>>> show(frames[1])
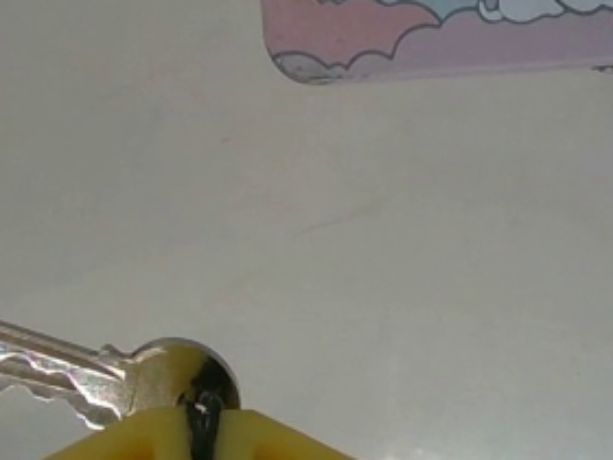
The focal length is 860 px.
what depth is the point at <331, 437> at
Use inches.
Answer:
12.4 inches
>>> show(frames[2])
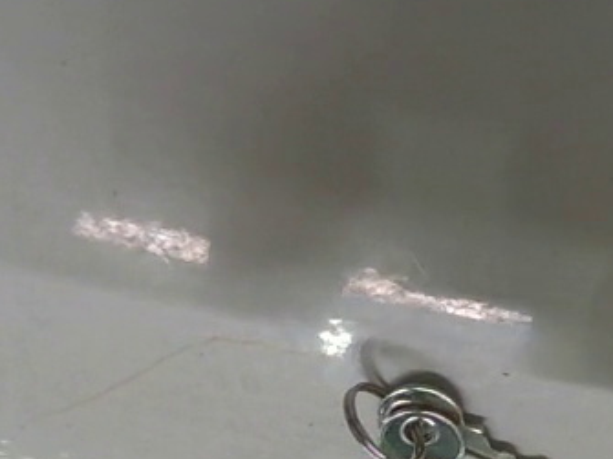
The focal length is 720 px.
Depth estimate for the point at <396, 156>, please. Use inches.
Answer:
4.1 inches
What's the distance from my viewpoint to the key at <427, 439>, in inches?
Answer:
4.7 inches
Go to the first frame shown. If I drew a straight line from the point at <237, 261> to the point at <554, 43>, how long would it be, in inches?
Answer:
6.7 inches
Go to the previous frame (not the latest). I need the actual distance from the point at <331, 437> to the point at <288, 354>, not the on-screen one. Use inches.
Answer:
1.3 inches
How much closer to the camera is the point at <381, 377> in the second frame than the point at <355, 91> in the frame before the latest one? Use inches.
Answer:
6.6 inches
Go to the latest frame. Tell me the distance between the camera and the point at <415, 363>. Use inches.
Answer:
4.6 inches
